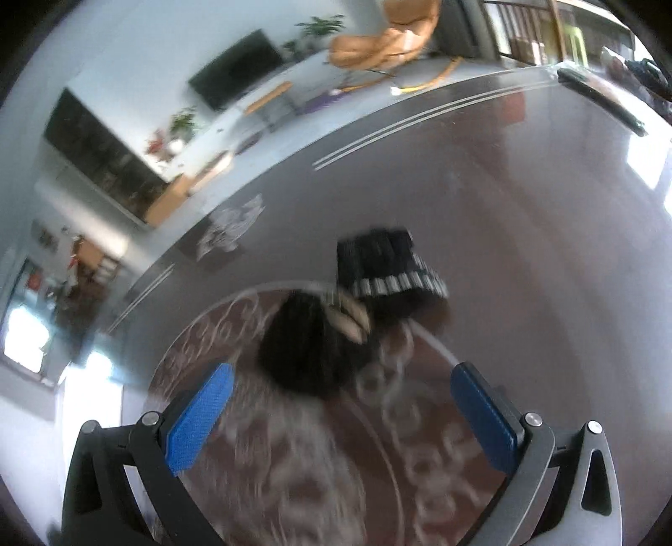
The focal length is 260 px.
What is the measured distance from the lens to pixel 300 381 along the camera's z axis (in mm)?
156

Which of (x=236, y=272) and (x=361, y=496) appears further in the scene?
(x=236, y=272)

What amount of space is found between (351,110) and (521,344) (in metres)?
1.95

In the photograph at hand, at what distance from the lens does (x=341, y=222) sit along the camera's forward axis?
0.22 metres

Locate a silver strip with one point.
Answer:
[392,283]

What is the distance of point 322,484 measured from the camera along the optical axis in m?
0.13

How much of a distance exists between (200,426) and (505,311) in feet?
0.53

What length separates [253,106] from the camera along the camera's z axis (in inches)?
73.63

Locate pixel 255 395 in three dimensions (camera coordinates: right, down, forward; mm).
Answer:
(-64, 81, 179)

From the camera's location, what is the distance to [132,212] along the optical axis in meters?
2.68

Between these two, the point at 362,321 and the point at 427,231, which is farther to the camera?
the point at 427,231

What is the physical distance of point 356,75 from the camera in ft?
5.30

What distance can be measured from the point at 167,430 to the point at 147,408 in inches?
11.58

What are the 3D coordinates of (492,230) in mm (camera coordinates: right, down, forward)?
(105, -40, 152)

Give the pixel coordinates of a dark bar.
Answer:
[600, 101]

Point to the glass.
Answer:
(231, 227)

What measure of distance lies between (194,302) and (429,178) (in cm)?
28.8

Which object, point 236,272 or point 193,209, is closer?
point 236,272

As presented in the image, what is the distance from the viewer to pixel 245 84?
1.91 m

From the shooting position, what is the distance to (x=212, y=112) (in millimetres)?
2075
